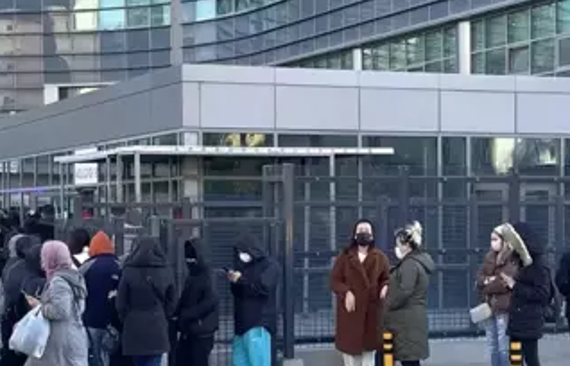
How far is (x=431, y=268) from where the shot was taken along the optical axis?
12.3m

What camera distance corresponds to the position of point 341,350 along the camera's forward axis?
12563mm

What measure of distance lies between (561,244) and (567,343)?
128 cm

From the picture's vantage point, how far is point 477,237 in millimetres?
15632

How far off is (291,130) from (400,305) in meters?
10.4

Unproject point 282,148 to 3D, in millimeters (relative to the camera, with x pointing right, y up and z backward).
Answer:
(-39, 547, -21159)

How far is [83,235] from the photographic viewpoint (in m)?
12.8

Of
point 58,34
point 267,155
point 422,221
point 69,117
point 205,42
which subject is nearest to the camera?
point 422,221

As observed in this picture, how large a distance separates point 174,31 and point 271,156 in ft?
94.0

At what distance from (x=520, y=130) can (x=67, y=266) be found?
13881mm

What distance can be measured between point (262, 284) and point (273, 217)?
0.87 m

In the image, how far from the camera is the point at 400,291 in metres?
12.1

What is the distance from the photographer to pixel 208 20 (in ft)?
190

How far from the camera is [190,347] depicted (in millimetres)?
12173

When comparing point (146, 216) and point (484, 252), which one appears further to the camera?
point (484, 252)

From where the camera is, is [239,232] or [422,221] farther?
[422,221]

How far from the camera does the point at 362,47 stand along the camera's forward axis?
43630 millimetres

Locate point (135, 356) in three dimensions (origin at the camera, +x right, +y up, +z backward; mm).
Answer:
(-1296, -1504, -11753)

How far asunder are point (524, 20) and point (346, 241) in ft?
76.1

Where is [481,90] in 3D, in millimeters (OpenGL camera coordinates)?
(3440, 1623, -23429)

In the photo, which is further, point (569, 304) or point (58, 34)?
point (58, 34)

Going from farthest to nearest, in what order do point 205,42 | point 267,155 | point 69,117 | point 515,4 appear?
point 205,42 → point 515,4 → point 69,117 → point 267,155

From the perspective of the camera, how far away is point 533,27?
3555 cm
